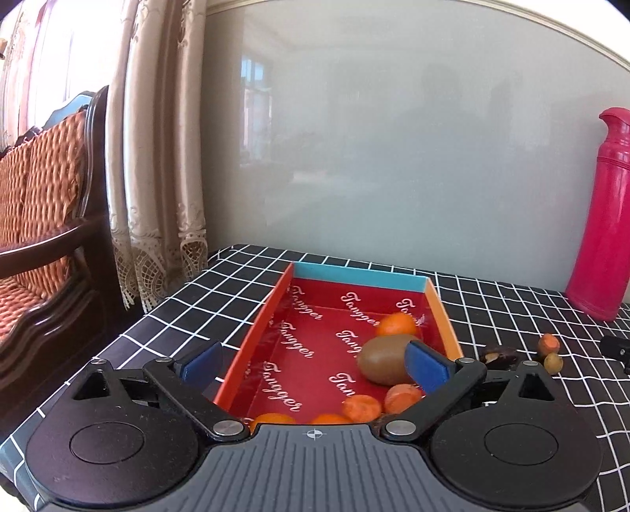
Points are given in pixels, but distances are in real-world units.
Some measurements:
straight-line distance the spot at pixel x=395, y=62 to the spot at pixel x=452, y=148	184 millimetres
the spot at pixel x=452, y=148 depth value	439 millimetres
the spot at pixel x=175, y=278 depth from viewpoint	587 millimetres
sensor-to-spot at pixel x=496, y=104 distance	382 millimetres
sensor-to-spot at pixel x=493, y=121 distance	396 millimetres
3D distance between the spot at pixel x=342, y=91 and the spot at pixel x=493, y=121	276 millimetres
